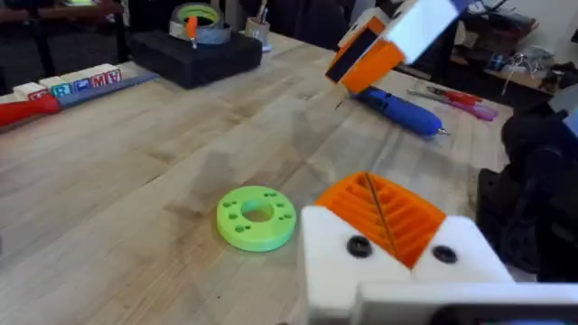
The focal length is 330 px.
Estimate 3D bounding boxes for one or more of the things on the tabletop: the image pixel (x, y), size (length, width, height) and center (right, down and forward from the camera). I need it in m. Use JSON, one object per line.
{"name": "green plastic ring", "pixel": [253, 218], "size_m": [0.085, 0.083, 0.021], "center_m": [-0.037, 0.065, 0.370]}

